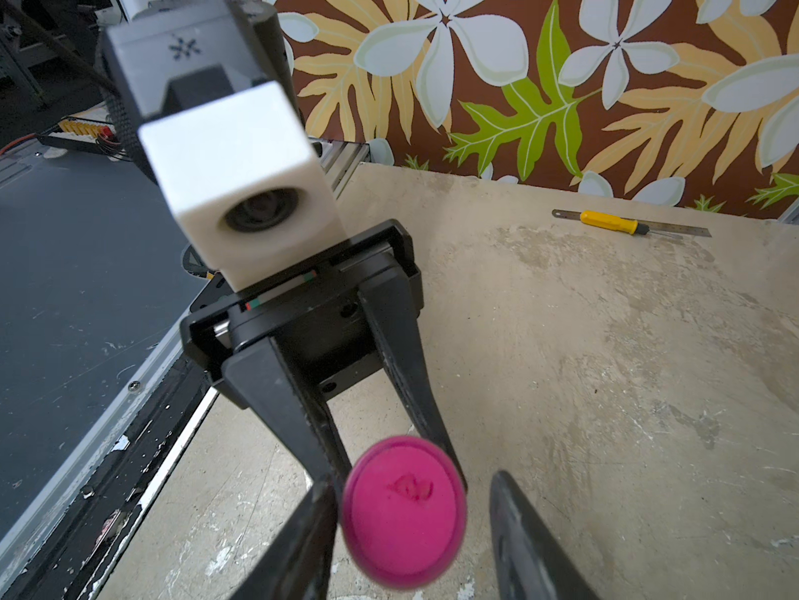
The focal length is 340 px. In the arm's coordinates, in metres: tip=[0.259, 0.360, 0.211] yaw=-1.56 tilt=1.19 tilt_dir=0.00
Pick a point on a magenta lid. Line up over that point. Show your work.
Magenta lid: at (405, 511)
Going straight down, the gripper lands at: (412, 491)
Error right in the image ≈ -0.002 m
Error up in the image ≈ -0.006 m
Image right, in the arm's axes = (cos(yaw), sin(yaw)) = (cos(-1.56), sin(-1.56)) = (0.011, -1.000)
Image up, in the arm's axes = (-sin(yaw), cos(yaw)) = (1.000, 0.011)
Move = error right * image right + error up * image up = -0.002 * (0.011, -1.000) + (-0.006) * (1.000, 0.011) = (-0.006, 0.002) m
Target = tip + move = (0.259, 0.360) + (-0.006, 0.002) = (0.253, 0.362) m
Distance to move = sqrt((-0.006)^2 + 0.002^2) = 0.006 m
Lined up before the move (within 0.02 m)? 0.006 < 0.02, so yes
